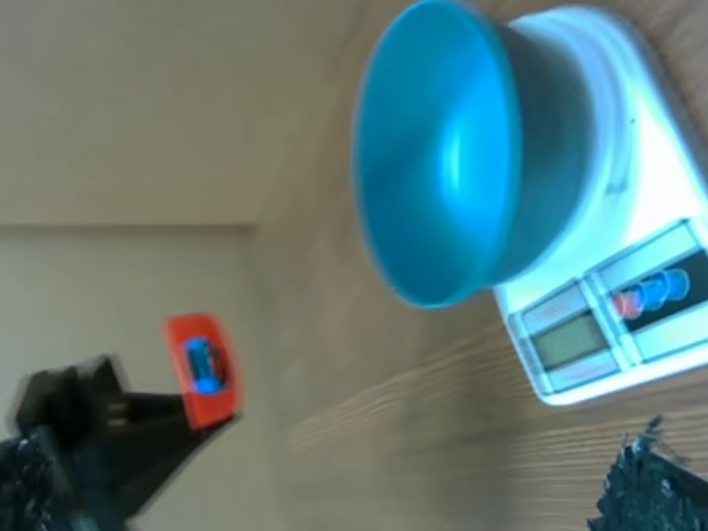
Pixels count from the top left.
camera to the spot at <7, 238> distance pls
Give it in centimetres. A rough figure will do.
It's 91 cm away.
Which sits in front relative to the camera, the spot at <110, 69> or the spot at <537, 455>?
It looks like the spot at <537, 455> is nearer.
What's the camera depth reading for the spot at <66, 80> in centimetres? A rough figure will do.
Approximately 60 cm.
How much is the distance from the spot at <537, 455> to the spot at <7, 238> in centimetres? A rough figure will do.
I'd say 87 cm.
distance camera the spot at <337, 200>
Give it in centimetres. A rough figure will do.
Estimated at 70 cm.
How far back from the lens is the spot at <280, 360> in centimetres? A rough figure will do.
97 cm from the camera.
